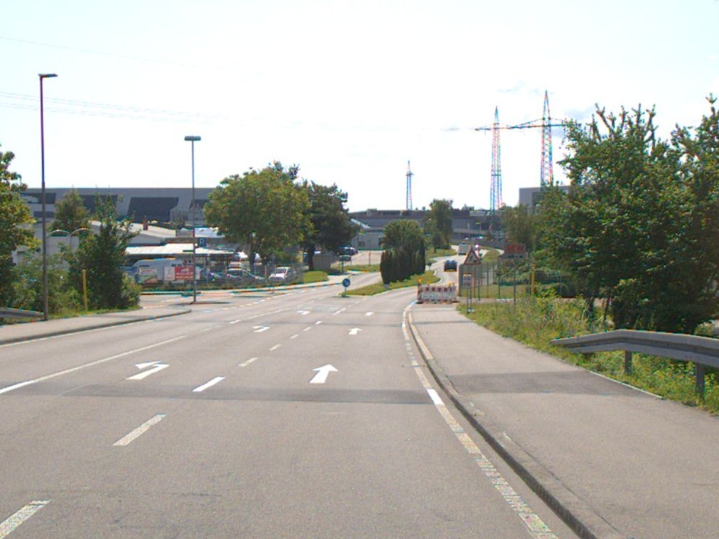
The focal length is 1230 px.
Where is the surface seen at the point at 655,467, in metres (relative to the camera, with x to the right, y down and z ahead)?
(2.29, 1.47, 9.60)

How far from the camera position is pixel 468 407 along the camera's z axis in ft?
49.0

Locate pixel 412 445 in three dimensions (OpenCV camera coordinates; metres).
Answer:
(0.51, 1.62, 11.79)

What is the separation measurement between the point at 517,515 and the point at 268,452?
11.6 ft

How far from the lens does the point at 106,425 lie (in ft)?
42.9

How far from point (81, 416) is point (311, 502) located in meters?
5.98

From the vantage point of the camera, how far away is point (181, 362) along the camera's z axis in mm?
23667

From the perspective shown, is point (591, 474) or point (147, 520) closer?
point (147, 520)

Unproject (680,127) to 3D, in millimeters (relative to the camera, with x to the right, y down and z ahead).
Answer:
(10136, -4281, 39304)

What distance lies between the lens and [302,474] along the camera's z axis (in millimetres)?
9965

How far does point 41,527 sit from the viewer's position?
752 cm

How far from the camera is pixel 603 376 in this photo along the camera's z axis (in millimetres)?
18546

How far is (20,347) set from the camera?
2797 centimetres

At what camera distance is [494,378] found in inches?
743

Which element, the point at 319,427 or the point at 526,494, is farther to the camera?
the point at 319,427

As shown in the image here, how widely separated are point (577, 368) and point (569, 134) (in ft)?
71.9

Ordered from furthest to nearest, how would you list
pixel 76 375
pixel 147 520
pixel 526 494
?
pixel 76 375 → pixel 526 494 → pixel 147 520

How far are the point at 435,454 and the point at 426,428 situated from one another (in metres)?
2.11

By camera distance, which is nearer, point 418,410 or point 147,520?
point 147,520

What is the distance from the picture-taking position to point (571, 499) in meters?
8.34

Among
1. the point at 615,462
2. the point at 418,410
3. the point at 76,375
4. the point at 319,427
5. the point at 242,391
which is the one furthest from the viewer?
the point at 76,375

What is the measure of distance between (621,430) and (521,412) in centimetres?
218

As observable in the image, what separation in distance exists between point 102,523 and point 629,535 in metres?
3.25
